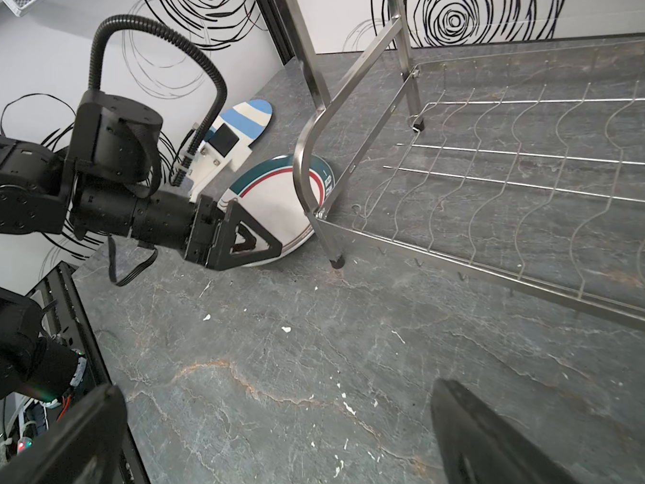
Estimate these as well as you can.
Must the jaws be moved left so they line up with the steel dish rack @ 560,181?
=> No
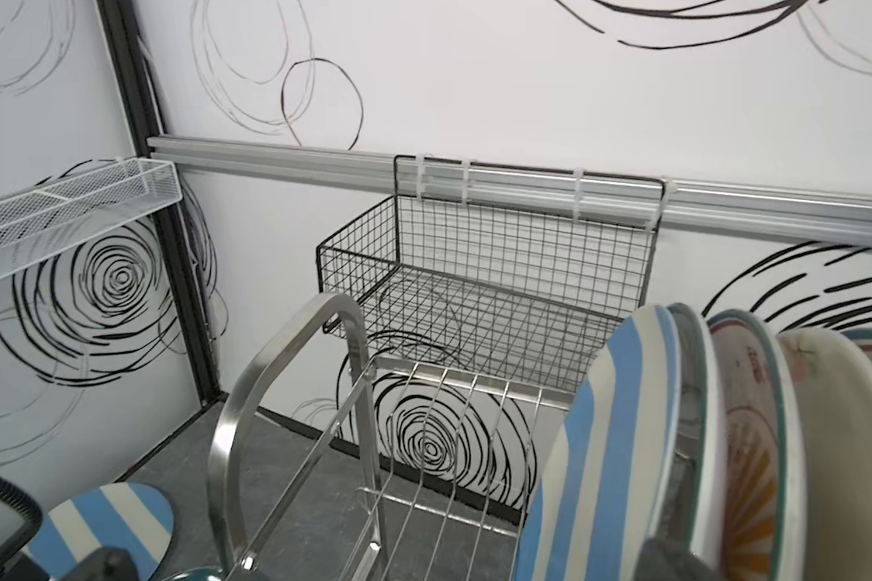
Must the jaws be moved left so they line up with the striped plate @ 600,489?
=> No
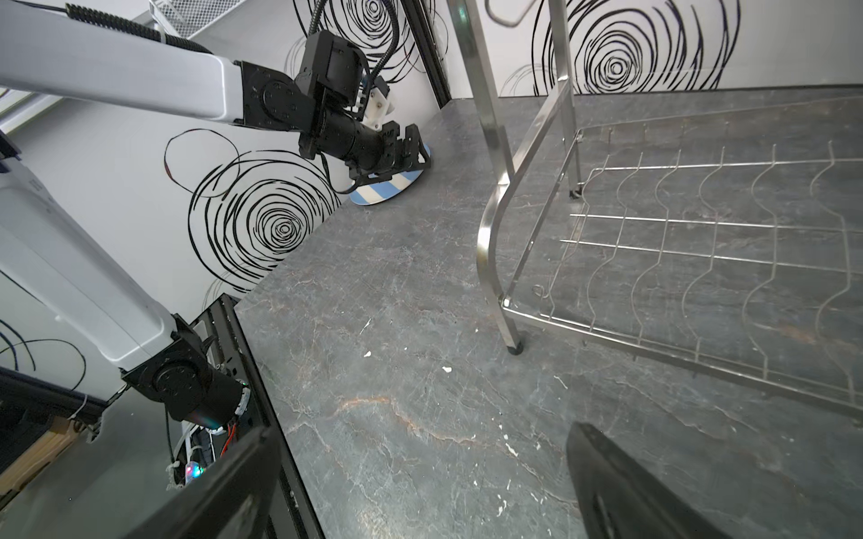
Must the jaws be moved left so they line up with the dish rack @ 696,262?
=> No
